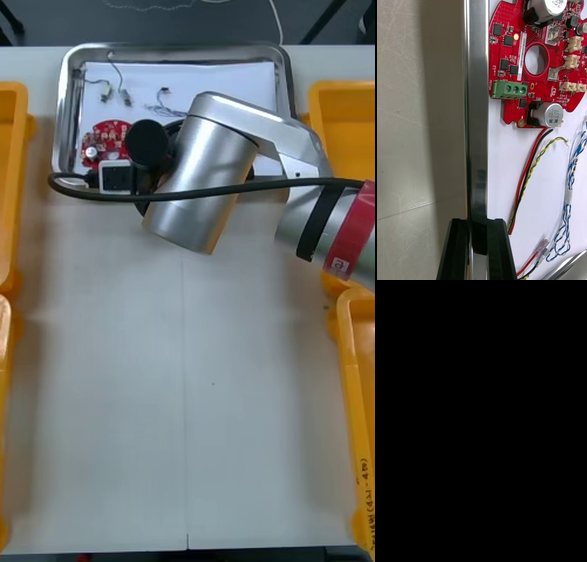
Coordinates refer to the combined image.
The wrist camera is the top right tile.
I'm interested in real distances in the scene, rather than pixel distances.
[request] What distance separates point <530, 113> from point <425, 38>? Roughly is fine.
[reply] 9cm
[request] Which of point <530, 113> and point <458, 30> is at the greater distance from the camera?
[reply] Point <530, 113>
[request] For my depth test, please say which of point <428, 26> and point <397, 227> is the farther object.
[reply] Point <397, 227>
[request] What depth does the camera see point <425, 38> at? Roughly is fine.
[reply] 9cm
[request] Estimate the true distance between point <428, 26> and point <397, 227>. Roughly is fine.
[reply] 13cm
[request] Okay, point <389, 261> versus point <556, 150>: which one's closer to the camera?
[reply] Point <389, 261>
